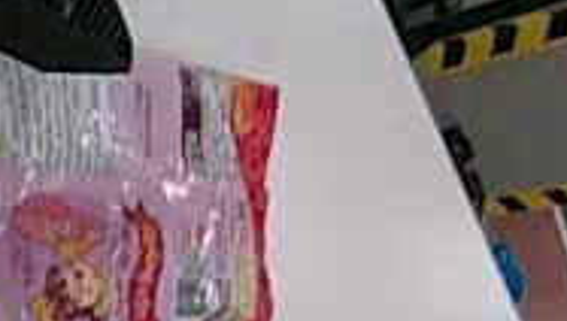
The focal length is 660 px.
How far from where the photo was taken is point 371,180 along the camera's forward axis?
21.76 inches

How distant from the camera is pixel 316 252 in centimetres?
47.7

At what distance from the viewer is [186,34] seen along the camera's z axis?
0.406 meters

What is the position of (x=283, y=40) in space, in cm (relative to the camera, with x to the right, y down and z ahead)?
(0.1, -8.5, 48.2)

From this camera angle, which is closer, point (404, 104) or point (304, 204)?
point (304, 204)

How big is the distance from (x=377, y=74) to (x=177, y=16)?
0.233 meters

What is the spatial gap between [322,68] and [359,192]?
0.341 feet

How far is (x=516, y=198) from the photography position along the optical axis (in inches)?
96.34

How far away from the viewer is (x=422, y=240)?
0.606 metres

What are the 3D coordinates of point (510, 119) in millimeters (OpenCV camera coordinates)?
(823, -149, 2319)

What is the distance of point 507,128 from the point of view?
2338 millimetres

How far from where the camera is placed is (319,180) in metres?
0.495

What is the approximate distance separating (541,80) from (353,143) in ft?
6.185

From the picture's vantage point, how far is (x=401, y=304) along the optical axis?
21.93 inches

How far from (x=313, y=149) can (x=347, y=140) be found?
47 mm

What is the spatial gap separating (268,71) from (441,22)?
3.562 feet

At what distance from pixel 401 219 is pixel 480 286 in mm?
171

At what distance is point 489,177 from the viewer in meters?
2.454

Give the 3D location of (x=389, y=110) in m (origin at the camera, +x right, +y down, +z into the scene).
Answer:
(0.097, -0.045, 0.594)
